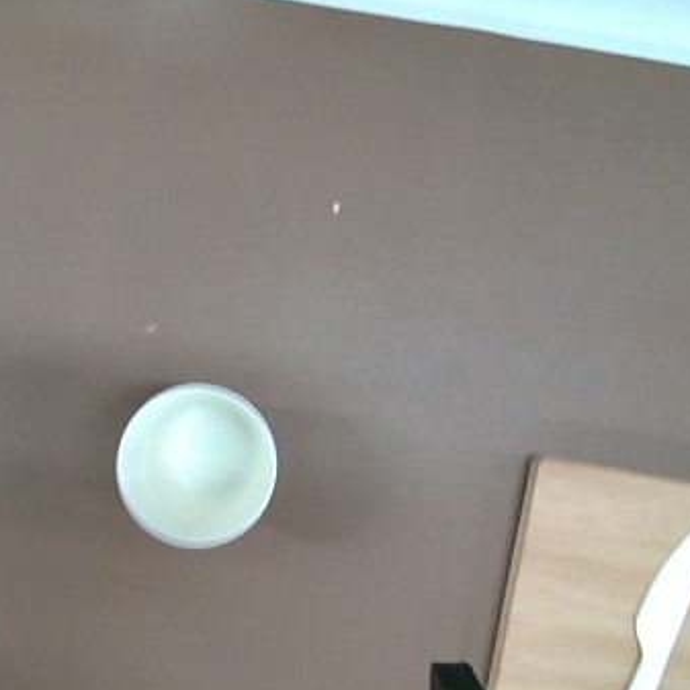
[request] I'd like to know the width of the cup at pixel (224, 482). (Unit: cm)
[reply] about 8.1 centimeters
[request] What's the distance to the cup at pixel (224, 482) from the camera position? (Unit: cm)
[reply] about 42.7 centimeters
